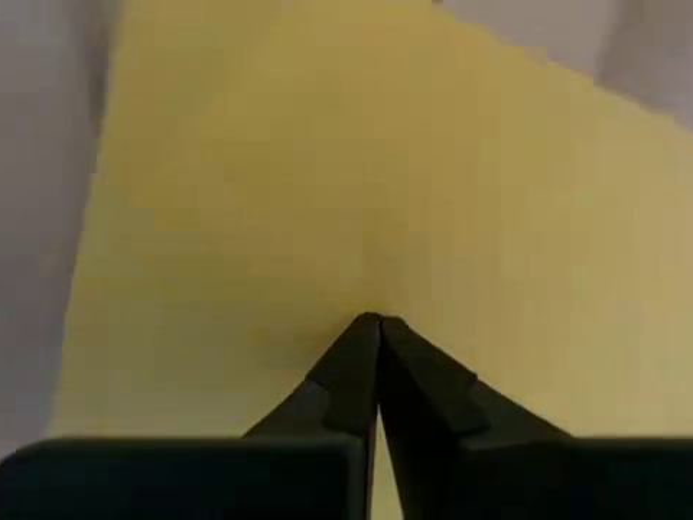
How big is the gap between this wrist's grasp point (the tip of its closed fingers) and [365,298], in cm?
1.1

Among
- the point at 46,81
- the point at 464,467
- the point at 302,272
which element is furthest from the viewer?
the point at 302,272

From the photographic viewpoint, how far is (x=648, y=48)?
0.106 metres

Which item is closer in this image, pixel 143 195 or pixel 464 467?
pixel 464 467

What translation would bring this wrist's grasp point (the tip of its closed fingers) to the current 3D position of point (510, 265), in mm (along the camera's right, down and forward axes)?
(31, -18, 6)

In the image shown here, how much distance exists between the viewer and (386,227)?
107 millimetres

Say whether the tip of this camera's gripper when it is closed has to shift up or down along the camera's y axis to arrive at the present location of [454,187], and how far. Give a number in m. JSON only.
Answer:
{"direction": "up", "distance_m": 0.035}

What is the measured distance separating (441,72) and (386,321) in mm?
54

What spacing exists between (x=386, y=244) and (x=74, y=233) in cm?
6.6

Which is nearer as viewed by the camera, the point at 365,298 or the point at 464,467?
the point at 464,467

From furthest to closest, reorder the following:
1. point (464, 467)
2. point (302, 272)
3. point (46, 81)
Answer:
point (302, 272), point (46, 81), point (464, 467)

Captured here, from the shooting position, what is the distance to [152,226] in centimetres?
9.7

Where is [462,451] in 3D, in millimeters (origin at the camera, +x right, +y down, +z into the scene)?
(14, 23, 55)

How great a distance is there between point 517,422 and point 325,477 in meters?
0.036

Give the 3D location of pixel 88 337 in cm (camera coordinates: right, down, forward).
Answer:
(-5.6, 1.7, 10.0)

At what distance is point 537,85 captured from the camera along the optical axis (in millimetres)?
103

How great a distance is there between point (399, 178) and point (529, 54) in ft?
0.129

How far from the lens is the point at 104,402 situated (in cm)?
10.4

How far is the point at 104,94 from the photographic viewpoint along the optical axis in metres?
0.089

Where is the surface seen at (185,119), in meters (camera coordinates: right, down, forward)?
(-0.032, -0.028, 0.093)

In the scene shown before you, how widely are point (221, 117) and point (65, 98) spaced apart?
2.8cm

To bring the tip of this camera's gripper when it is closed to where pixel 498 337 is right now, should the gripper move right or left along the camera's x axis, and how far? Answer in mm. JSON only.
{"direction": "right", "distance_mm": 30}

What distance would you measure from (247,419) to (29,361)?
49 millimetres

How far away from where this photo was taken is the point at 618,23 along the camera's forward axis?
10.4cm

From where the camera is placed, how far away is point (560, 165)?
0.357 ft

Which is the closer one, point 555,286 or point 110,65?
point 110,65

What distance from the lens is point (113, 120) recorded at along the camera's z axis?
9.0cm
